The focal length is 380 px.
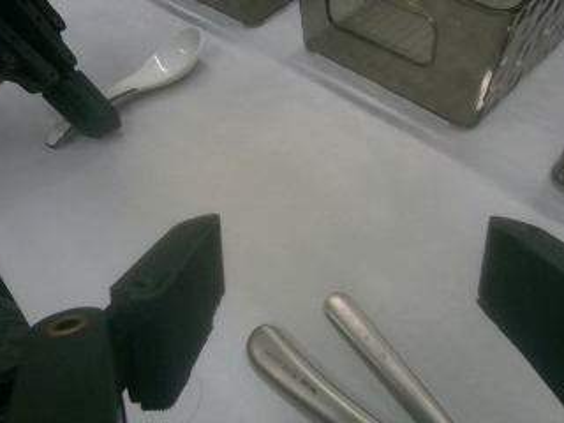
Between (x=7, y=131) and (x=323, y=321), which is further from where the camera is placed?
(x=7, y=131)

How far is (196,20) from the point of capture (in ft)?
1.135

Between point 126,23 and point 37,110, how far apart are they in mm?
117

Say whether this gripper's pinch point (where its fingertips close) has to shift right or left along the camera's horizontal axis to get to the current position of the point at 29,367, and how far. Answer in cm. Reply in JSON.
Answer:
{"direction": "left", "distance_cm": 5.4}

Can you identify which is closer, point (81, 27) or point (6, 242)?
point (6, 242)

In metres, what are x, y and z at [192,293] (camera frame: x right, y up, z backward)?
(-0.018, -0.017, -0.080)

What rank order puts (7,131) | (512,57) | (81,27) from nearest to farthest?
(512,57), (7,131), (81,27)

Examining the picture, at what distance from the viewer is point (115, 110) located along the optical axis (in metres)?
0.267

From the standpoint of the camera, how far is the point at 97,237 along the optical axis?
0.739ft

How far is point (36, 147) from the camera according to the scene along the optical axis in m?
0.277

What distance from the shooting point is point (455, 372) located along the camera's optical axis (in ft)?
0.513

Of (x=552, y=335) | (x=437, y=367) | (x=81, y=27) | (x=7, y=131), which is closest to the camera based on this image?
(x=552, y=335)

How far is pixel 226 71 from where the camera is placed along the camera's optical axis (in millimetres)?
298

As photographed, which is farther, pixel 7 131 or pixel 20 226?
pixel 7 131

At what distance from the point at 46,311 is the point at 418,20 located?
249 millimetres

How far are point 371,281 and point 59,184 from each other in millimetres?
202

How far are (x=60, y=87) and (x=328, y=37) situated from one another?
177mm

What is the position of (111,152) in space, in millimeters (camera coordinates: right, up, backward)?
(-112, 39, -264)

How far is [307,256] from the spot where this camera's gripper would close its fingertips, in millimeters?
89

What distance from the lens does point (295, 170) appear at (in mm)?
232

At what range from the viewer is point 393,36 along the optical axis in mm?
225

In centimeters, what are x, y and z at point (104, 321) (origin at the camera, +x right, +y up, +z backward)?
(-2.9, -1.8, -6.6)

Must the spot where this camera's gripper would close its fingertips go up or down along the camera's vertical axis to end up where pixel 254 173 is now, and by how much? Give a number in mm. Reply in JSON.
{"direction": "up", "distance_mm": 30}

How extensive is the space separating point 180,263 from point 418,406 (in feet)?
0.412

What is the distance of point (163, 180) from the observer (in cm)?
24.3

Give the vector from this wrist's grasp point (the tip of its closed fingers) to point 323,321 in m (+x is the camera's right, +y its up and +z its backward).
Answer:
(0.000, -0.045, -0.067)

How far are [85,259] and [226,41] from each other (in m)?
0.206
